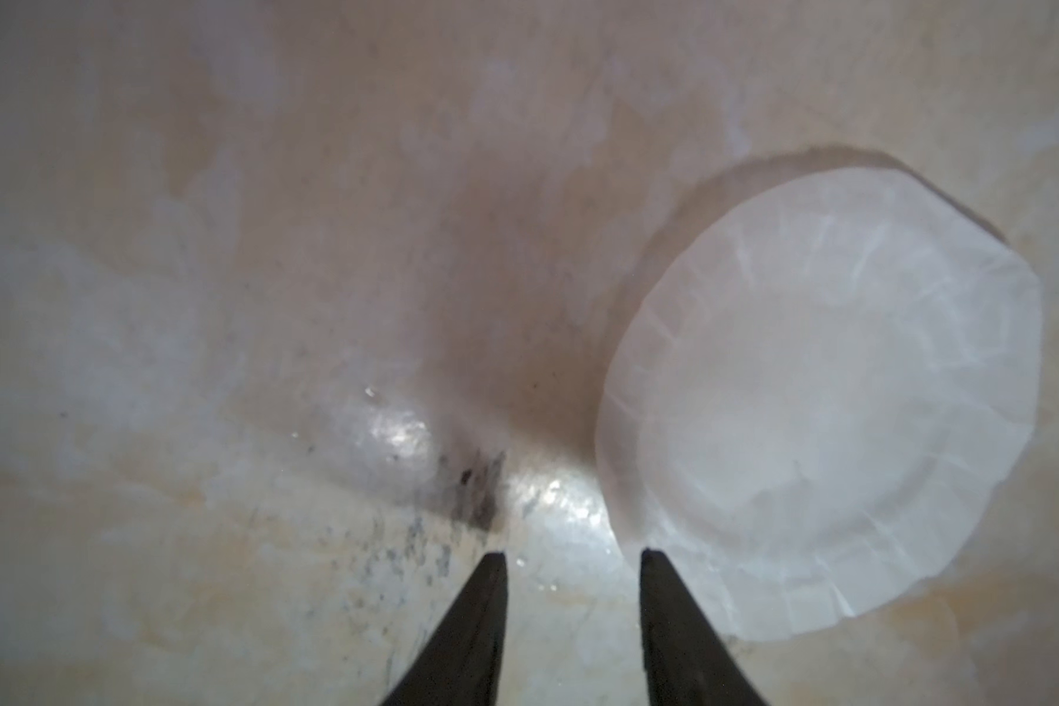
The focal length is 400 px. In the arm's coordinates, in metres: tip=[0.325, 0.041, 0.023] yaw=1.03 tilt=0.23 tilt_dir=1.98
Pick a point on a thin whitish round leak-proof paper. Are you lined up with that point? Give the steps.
Thin whitish round leak-proof paper: pixel (821, 386)
Spot straight below the gripper: (564, 534)
Offset right in the picture ≈ 0.069 m
Offset up in the picture ≈ 0.037 m
Picture right, in the arm's axes = (cos(yaw), sin(yaw)) = (cos(1.03), sin(1.03)) = (0.515, 0.857)
Picture up, in the arm's axes = (-sin(yaw), cos(yaw)) = (-0.857, 0.515)
Move = offset right × picture right + offset up × picture up = 0.069 × (0.515, 0.857) + 0.037 × (-0.857, 0.515) = (0.004, 0.078) m
New position = tip + move = (0.325, 0.041) + (0.004, 0.078) = (0.329, 0.119) m
Distance to move = √(0.004² + 0.078²) = 0.078 m
Lined up (within 0.02 m)? 0.078 ≥ 0.02, so no
